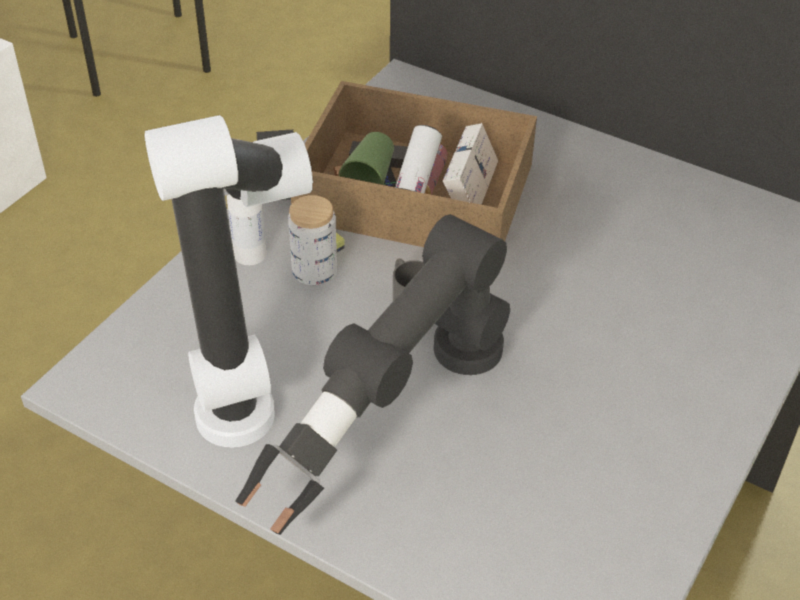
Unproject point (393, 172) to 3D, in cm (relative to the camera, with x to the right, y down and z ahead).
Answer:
(-1.3, -25.3, 236.7)

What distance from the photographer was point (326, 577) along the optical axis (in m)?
2.68

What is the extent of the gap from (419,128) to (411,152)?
0.160ft

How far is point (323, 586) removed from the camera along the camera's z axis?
2.67 meters

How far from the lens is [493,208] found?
83.17 inches

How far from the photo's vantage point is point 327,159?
2371mm

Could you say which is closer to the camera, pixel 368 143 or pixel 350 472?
pixel 350 472

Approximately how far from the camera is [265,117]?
3907mm

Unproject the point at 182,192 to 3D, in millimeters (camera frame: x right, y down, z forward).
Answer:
(-295, -146, 1617)

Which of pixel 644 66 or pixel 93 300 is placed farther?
pixel 93 300

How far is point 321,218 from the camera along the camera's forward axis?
6.698 ft

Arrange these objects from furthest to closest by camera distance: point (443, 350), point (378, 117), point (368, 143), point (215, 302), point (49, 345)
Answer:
point (49, 345)
point (378, 117)
point (368, 143)
point (443, 350)
point (215, 302)

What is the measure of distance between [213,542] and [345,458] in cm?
99.3

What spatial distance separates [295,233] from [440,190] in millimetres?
387

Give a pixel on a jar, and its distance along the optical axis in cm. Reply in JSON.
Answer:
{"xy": [312, 240], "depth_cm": 205.7}

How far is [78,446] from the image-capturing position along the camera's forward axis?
2.94 m

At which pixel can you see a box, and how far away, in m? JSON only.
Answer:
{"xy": [471, 166], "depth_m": 2.257}

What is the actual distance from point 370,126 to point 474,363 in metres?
0.68

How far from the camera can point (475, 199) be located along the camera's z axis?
7.403 ft
